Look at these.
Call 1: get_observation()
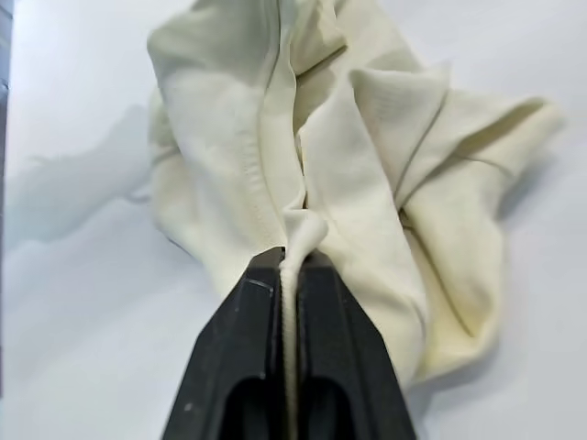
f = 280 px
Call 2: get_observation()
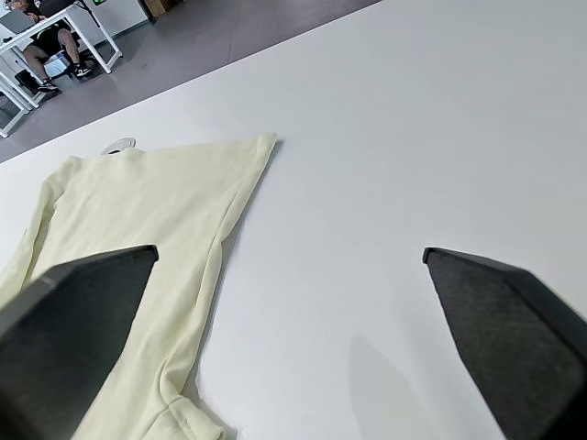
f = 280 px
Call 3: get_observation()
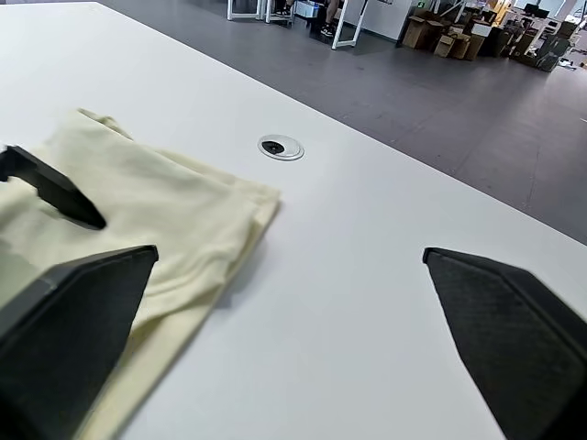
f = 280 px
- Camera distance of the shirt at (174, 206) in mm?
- about 237 mm
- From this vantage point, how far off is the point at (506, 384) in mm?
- about 62 mm
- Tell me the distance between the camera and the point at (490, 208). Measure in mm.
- about 350 mm
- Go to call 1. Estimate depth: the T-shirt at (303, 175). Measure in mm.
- about 116 mm
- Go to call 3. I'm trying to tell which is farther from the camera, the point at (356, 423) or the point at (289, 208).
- the point at (289, 208)
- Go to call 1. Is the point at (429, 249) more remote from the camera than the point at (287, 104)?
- no
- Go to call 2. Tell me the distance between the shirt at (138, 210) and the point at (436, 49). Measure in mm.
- about 370 mm
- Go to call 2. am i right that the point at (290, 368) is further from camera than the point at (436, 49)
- no
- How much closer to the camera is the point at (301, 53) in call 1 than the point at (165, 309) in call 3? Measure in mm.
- 47 mm
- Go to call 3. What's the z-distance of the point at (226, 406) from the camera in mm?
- about 161 mm
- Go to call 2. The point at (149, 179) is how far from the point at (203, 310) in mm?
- about 205 mm
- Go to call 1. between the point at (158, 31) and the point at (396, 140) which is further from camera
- the point at (158, 31)
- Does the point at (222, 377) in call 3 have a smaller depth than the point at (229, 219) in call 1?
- no
